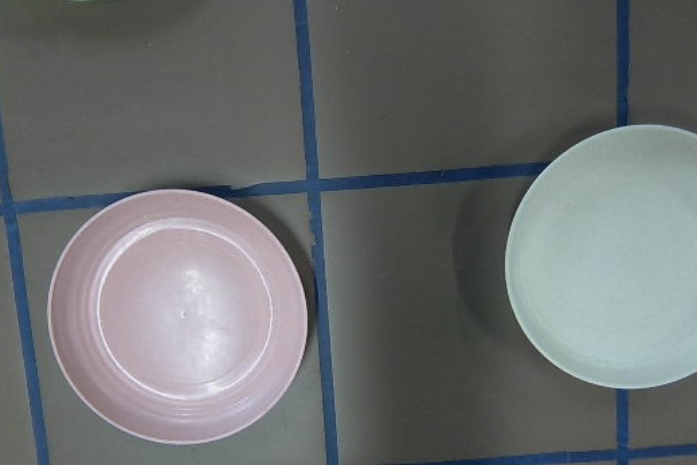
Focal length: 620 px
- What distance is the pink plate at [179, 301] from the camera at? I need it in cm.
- ~50.2 centimetres.
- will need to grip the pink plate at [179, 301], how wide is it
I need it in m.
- ~0.205 metres.
